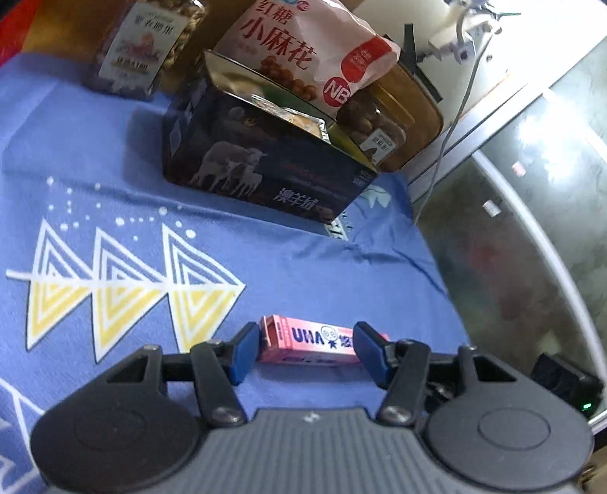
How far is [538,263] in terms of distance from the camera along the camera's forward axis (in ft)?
1.461

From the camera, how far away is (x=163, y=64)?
22.9 cm

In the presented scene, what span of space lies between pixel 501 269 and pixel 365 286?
415 millimetres

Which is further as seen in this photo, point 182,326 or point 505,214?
point 505,214

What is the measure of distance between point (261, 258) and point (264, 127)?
9.8cm

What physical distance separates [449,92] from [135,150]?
0.607 meters

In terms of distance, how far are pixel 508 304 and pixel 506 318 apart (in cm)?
3.0

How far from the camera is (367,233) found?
1.254 ft

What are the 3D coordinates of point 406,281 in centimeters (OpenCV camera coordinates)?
(14.6, 4.9, 38.6)

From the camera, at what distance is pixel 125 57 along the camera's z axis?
19.4cm

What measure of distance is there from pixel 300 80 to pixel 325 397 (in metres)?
0.336

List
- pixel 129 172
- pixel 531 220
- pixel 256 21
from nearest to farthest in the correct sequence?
pixel 129 172 < pixel 256 21 < pixel 531 220

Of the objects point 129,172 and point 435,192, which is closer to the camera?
point 129,172

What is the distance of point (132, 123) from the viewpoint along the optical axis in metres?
0.212

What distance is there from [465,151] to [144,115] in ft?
2.133

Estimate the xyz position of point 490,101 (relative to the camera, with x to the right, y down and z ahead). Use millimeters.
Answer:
(453, -364, 526)

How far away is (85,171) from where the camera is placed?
14.3 centimetres

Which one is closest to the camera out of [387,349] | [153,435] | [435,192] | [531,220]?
[153,435]

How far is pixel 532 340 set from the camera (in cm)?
43.0

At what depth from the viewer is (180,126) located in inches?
7.69

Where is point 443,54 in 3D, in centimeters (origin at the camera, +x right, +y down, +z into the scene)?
(24.2, -34.4, 37.8)

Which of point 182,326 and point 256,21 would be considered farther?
point 256,21

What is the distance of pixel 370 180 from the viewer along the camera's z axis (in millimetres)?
299
